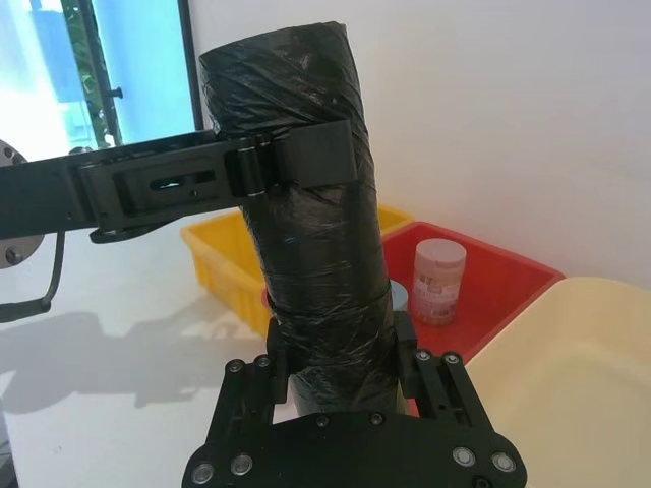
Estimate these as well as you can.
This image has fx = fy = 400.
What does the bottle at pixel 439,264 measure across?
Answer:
Around 4.4 centimeters across.
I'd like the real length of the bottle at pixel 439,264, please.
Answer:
Around 8.6 centimeters, longest side.
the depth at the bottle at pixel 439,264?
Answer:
The depth is 37.8 centimeters.
